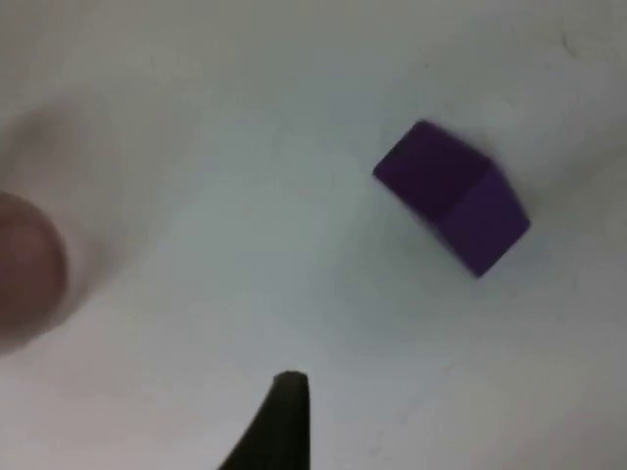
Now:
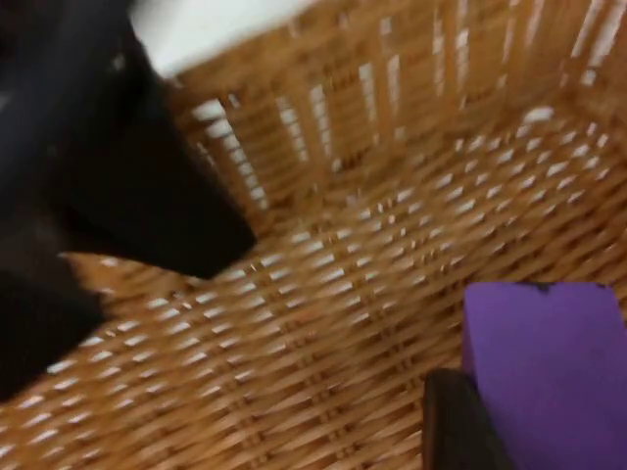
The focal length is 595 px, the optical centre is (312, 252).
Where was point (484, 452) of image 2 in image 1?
on the gripper
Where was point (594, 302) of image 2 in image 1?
moved
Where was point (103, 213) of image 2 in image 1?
out of view
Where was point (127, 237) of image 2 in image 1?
out of view
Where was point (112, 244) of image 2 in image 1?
out of view
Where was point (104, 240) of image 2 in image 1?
out of view
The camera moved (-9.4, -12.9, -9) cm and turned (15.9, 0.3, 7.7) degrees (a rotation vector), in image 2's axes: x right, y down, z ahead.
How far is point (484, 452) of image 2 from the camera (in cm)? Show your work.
Match in image 1: it moves with the camera, so can't triangulate
Estimated depth ≈ 8.4 cm
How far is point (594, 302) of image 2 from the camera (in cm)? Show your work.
Match in image 1: it moved, so can't triangulate
Estimated depth ≈ 11.8 cm
